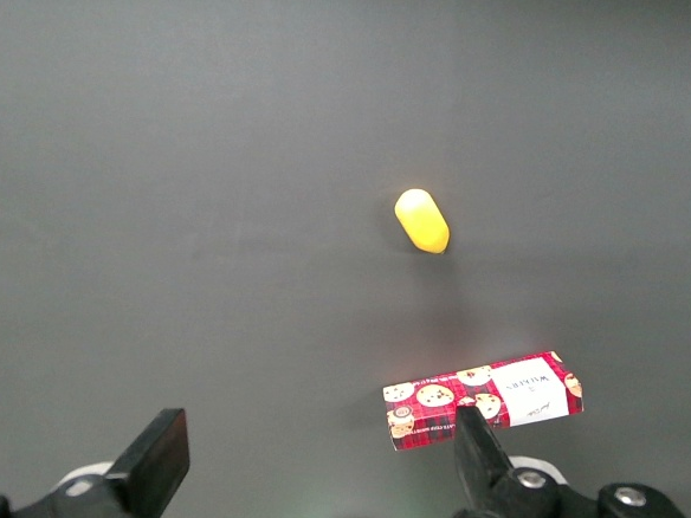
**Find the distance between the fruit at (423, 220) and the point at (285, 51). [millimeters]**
255 millimeters.

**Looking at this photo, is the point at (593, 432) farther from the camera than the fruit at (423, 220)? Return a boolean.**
True

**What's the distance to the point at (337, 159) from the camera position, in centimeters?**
56.4 centimeters.

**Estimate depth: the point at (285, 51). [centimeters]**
53.7 centimeters.

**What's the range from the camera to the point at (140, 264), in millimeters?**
596 millimeters.

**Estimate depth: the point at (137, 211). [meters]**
0.582 meters.

